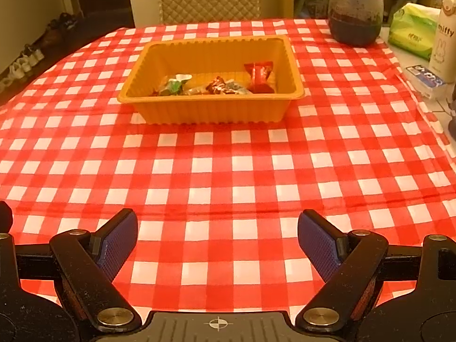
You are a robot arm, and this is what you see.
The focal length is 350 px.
(1) Which side of the dark red snack packet at pixel (259, 72), right or left in the camera view, faces away from the white bottle at pixel (454, 21)?
Solution: Left
(2) In standard pixel coordinates, does the white bottle at pixel (454, 21) have a smaller x-coordinate than the dark red snack packet at pixel (259, 72)?
Solution: No
(3) Turning the picture 90 degrees anticlockwise into portrait, which half would hold the green tissue pack, the bottom or top?
Solution: Top
